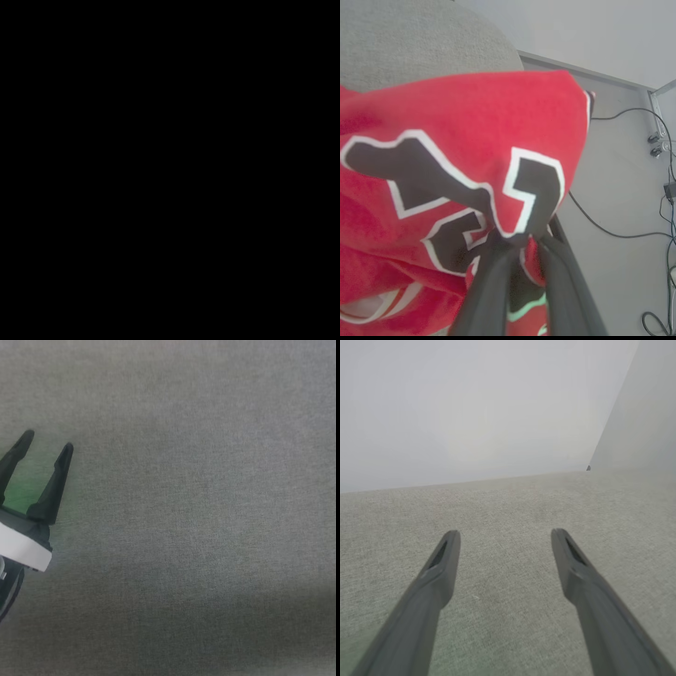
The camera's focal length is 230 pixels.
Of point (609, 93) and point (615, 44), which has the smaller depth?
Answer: Point (615, 44).
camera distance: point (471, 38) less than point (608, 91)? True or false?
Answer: True.
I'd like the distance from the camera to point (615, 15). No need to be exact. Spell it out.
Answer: Fifty-six centimetres.
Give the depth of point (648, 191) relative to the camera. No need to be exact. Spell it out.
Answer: Eighty-one centimetres.
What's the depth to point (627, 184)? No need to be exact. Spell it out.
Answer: Seventy-seven centimetres.
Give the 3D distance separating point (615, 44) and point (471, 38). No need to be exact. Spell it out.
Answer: Fifty-six centimetres.
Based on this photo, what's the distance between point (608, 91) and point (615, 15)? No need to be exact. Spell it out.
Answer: Thirty-four centimetres.
